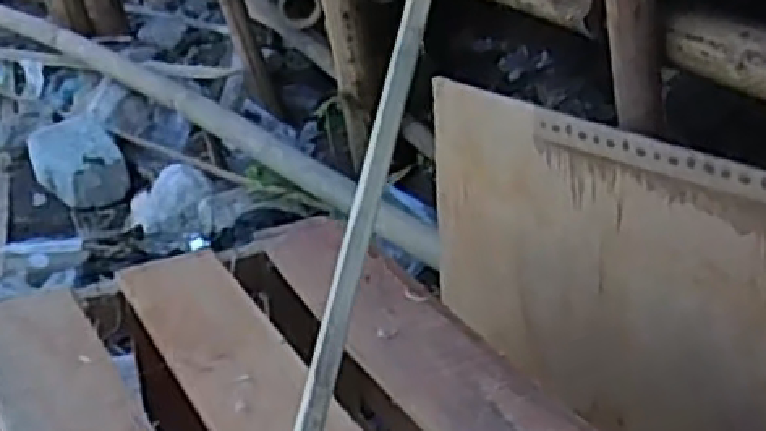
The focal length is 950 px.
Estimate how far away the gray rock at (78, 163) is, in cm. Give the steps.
Edges: (65, 119), (93, 209)
Actual size ≈ 17.4 cm
Size in the image = sqrt((93 - 65)^2 + (209 - 119)^2) = 94 px
Distance = focal length * actual size / size in the image = 950 * 17.4 / 94 = 175.9 cm
